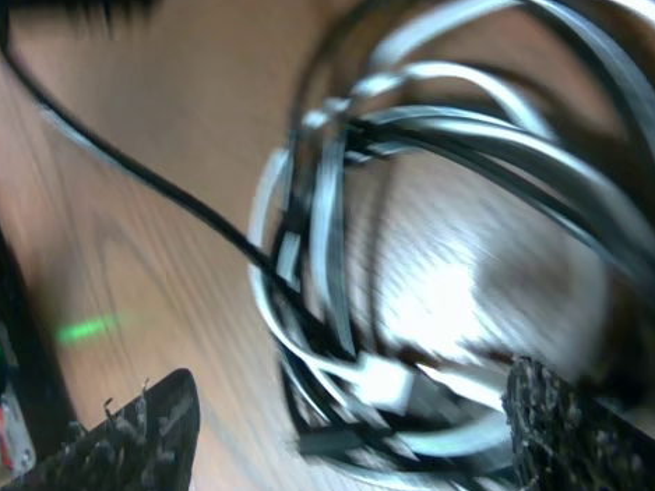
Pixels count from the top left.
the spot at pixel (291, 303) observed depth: 0.170 metres
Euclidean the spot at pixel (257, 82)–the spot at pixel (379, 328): 0.102 metres
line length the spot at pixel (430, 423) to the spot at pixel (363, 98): 0.103 metres
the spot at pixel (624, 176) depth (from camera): 0.096 metres
